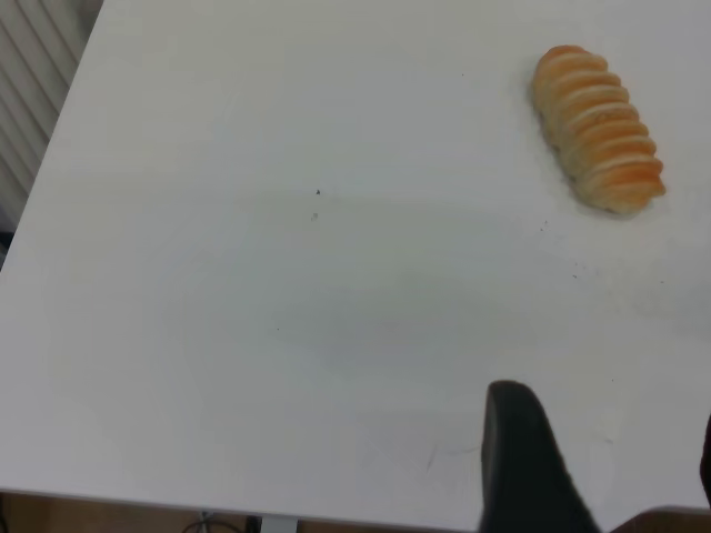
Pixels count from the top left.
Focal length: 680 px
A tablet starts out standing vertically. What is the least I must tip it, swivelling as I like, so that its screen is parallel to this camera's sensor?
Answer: Around 62°.
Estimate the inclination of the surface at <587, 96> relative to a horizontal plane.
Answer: Around 8°.
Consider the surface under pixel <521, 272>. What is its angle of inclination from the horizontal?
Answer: Around 0°.
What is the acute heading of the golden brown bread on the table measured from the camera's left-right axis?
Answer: Around 77°.
